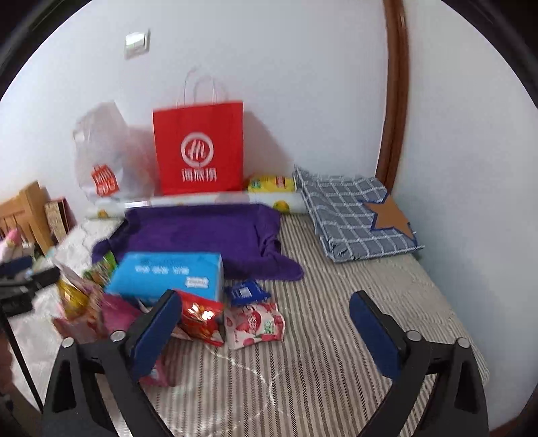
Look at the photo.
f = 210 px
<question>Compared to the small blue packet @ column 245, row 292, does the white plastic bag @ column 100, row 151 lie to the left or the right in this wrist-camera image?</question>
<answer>Left.</answer>
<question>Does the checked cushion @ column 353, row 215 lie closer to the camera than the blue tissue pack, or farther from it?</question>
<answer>Farther.</answer>
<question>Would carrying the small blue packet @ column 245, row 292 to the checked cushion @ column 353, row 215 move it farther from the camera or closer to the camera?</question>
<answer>Farther.</answer>
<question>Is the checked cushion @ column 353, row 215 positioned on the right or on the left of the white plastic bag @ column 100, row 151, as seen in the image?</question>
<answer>Right.</answer>
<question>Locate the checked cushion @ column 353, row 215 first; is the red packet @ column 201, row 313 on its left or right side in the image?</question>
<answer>Left.</answer>
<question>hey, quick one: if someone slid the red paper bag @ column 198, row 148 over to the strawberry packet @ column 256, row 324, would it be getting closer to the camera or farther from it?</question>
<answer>Closer.</answer>
